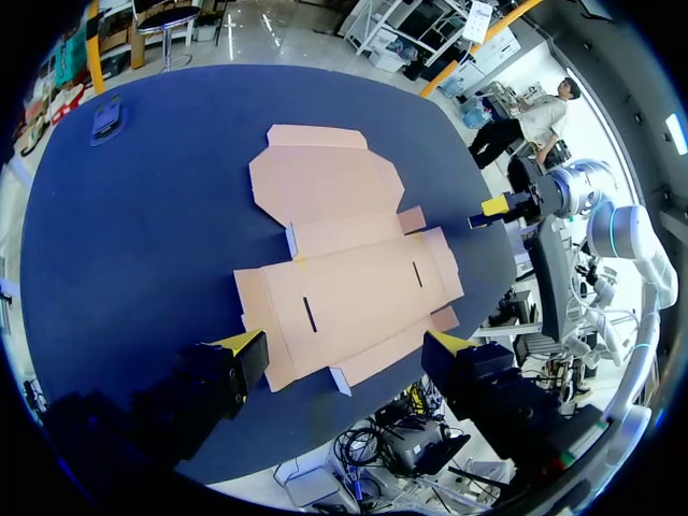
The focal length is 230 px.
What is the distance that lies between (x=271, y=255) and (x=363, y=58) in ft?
10.166

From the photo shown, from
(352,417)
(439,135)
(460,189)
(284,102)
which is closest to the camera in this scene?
(352,417)

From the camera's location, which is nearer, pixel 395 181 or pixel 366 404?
pixel 366 404

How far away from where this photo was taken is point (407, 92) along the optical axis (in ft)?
1.905

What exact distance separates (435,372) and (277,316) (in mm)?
197

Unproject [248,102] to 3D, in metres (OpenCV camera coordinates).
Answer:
(-0.169, -0.260, 0.306)

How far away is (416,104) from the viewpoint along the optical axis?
572mm

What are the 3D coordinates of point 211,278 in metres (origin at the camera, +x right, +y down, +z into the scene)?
(-0.151, 0.030, 0.222)

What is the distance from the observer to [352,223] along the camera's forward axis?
1.074ft

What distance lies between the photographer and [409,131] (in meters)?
0.486

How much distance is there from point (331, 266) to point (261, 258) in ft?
0.296

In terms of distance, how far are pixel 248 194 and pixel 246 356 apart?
0.238 metres

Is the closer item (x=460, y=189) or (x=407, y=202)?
(x=407, y=202)

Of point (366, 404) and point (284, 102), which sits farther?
point (284, 102)

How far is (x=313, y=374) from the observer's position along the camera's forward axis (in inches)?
9.58

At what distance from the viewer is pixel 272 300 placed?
246 millimetres

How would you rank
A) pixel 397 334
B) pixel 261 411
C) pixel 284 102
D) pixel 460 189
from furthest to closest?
1. pixel 460 189
2. pixel 284 102
3. pixel 397 334
4. pixel 261 411

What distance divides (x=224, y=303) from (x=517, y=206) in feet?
1.479

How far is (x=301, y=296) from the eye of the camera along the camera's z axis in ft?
0.868

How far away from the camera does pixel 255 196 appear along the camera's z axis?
0.268 metres

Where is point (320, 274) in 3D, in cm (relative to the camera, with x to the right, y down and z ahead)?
(-3.1, 2.8, 28.4)

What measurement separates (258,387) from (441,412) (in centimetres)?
153.2

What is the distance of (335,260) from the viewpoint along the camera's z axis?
299mm
